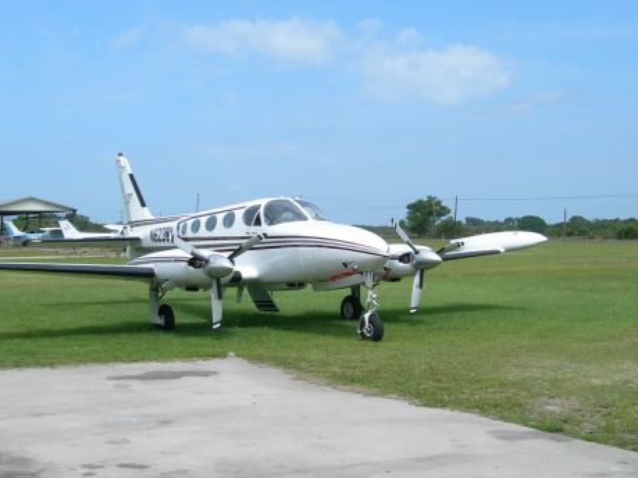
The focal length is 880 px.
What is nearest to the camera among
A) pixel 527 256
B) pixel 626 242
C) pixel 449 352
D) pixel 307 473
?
pixel 307 473

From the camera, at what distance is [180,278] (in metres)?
17.5

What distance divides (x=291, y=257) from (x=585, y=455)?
10598 mm

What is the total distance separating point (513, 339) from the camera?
15.9 metres

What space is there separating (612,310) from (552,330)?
444cm

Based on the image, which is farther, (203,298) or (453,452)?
(203,298)

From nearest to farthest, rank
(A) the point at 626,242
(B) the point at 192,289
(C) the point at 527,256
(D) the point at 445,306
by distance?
(B) the point at 192,289 → (D) the point at 445,306 → (C) the point at 527,256 → (A) the point at 626,242

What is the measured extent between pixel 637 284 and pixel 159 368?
21493 mm

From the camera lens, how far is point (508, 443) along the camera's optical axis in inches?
321

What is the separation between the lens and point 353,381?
11.7 meters

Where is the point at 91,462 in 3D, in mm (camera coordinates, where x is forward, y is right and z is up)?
(7316, -1915, -1876)

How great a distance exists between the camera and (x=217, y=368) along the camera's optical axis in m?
12.9

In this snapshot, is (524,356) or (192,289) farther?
(192,289)

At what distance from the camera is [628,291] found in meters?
27.1

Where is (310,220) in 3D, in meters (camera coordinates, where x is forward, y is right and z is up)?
(18.27, -0.17, 0.39)

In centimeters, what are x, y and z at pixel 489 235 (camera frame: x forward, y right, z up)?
(2276, 436, 9)

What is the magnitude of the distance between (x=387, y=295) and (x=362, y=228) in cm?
907

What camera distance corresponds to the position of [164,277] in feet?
57.9

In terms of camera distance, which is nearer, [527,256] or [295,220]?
[295,220]

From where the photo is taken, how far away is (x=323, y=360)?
535 inches

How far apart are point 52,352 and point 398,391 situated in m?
6.47

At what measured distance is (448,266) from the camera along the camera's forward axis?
47.4m

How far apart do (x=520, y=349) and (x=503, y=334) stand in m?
2.22
